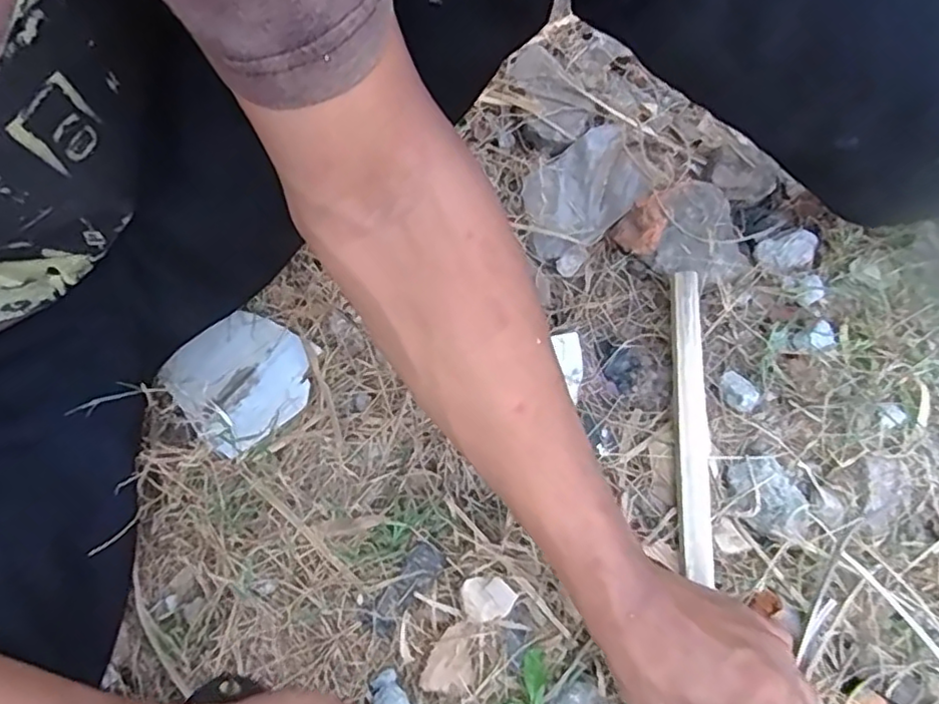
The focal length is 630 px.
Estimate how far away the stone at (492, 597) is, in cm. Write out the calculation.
Endpoints: (460, 597), (518, 597)
Physical size ≈ 3.4 cm
Apparent size = 518 - 460 = 58 px
Depth = focal length · physical size / apparent size = 630 · 3.4 / 58 = 36.9 cm
